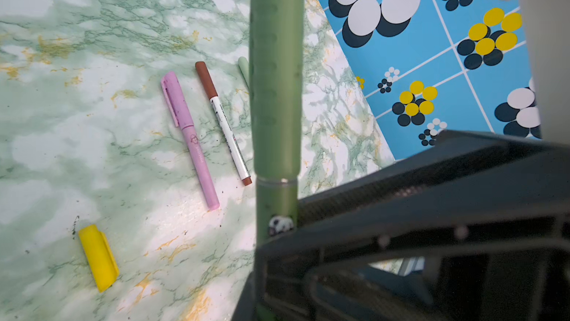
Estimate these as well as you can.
[request] When listing objects in order starting from the image's right edge, does the white pen at x=200, y=66 come before or after the gripper?
[reply] after
[request] If I flick the pink pen at x=171, y=86 sideways toward whichever left-or-right border of the image is closest, does it go left or right?
[reply] left
[request] By the rule that equal-sized things look smaller with distance, which of two equal-sized objects at these positions would seem largest, the white pen at x=200, y=66 or the yellow cap at x=95, y=246?
[reply] the yellow cap
[request] If the yellow cap at x=95, y=246 and the white pen at x=200, y=66 swapped places, which way would the yellow cap at x=95, y=246 have to move across the image, left or right?
[reply] right
[request] If the picture were mirrored top-to-bottom, would the pink pen at x=171, y=86 then sit nearer the bottom edge than the yellow cap at x=95, y=246?
[reply] yes
[request] After spinning the image a full circle, would the yellow cap at x=95, y=246 lie left or right of centre?
[reply] left
